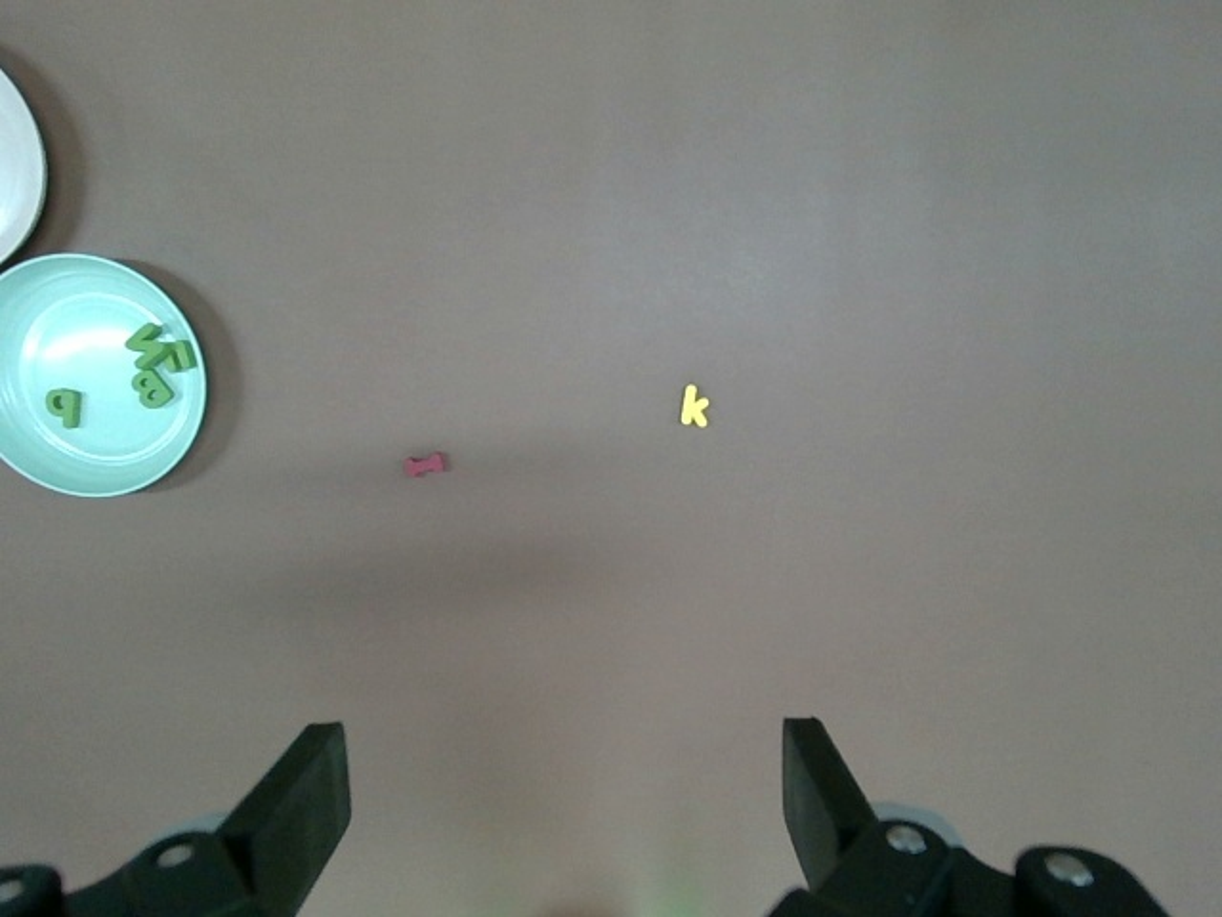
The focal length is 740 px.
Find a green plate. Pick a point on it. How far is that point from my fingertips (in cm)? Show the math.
Where the fingertips would meet: pixel (566, 730), depth: about 16.4 cm
Green plate: pixel (104, 440), depth: about 62.7 cm
Forward = object depth - fingertip depth = 62.7 - 16.4 = 46.3 cm
Right of the fingertips: about -42.7 cm
Down from the fingertips: about -7.8 cm
Distance = sqrt(forward^2 + right^2 + down^2) = sqrt(46.3^2 + (-42.7)^2 + (-7.8)^2) = 63.5 cm
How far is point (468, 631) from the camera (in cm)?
66.2
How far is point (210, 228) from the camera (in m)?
0.604
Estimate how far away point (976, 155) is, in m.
0.598
